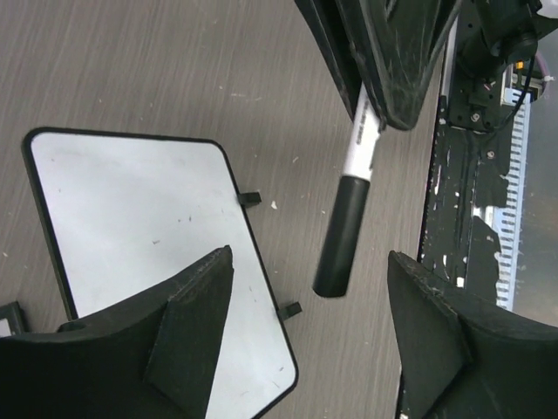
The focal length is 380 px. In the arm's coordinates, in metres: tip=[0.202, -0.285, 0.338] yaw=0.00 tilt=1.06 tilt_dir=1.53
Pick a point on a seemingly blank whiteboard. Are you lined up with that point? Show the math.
Seemingly blank whiteboard: at (139, 204)
Going straight down, the gripper lands at: (308, 257)
Gap right in the image ~ -0.144 m
Gap up in the image ~ 0.060 m
Image right, in the arm's axes = (cos(yaw), sin(yaw)) = (cos(0.00), sin(0.00)) = (1.000, 0.000)
Image up, in the arm's axes = (-sin(yaw), cos(yaw)) = (0.000, 1.000)
Move = gap right * image right + gap up * image up = -0.144 * (1.000, 0.000) + 0.060 * (0.000, 1.000) = (-0.144, 0.060) m
Goal = tip + move = (0.202, -0.285) + (-0.144, 0.060) = (0.058, -0.225) m
Distance to move = sqrt((-0.144)**2 + 0.060**2) = 0.156 m
Lined up (within 0.02 m)? 0.156 >= 0.02, so no
